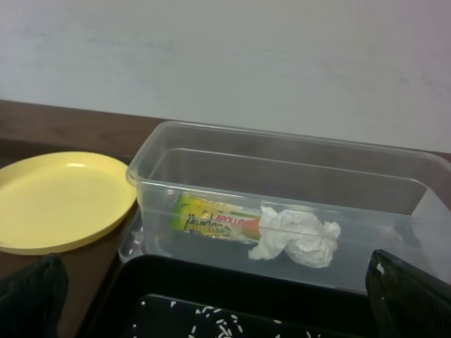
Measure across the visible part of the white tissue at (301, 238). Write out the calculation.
True size ≈ 6.6 cm
Opposite edges: (259, 233), (337, 243)
Size in pixels = √((337 - 259)² + (243 - 233)²) = 79 px
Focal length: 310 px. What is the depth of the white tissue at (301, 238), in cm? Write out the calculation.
Distance from the camera = focal length · true size / size in pixels = 310 · 6.6 / 79 = 25.9 cm
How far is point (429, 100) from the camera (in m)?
0.55
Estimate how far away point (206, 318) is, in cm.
25.7
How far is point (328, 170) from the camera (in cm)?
35.7
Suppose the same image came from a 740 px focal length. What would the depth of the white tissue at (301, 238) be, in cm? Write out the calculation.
Distance from the camera = focal length · true size / size in pixels = 740 · 6.6 / 79 = 61.8 cm
